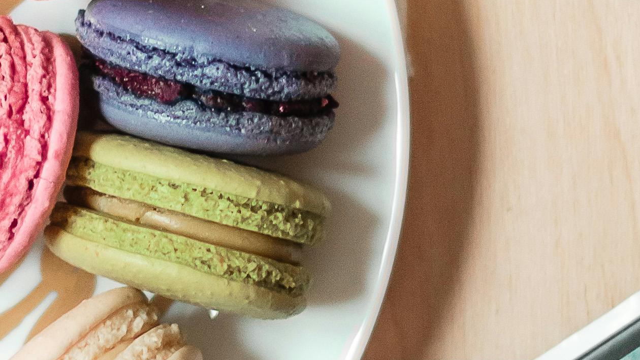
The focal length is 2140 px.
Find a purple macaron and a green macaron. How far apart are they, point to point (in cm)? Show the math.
Purple macaron: pixel (211, 71), depth ≈ 36.5 cm
Green macaron: pixel (187, 225), depth ≈ 37.0 cm
Offset across the image ≈ 2.7 cm
Depth offset = 37.0 - 36.5 = 0.5 cm
Distance = sqrt(offset across the image^2 + depth offset^2) = sqrt(2.7^2 + 0.5^2) = 2.7 cm
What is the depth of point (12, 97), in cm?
36.9
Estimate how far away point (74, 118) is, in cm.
37.1
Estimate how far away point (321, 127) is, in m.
0.375
